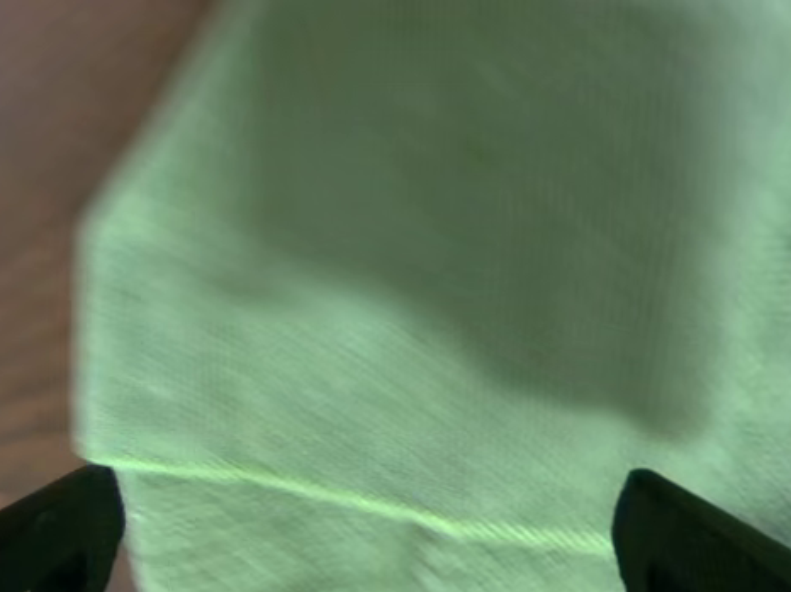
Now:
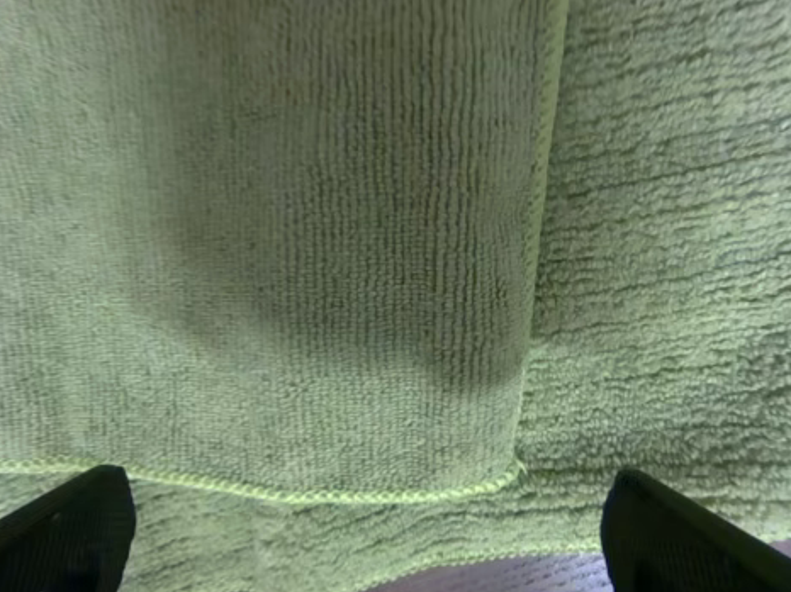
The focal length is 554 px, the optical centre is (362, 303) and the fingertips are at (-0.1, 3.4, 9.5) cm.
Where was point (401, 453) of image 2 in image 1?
[592, 495]
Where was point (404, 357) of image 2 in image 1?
[609, 398]
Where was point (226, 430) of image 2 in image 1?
[409, 454]
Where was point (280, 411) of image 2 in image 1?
[471, 441]
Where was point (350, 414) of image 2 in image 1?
[544, 451]
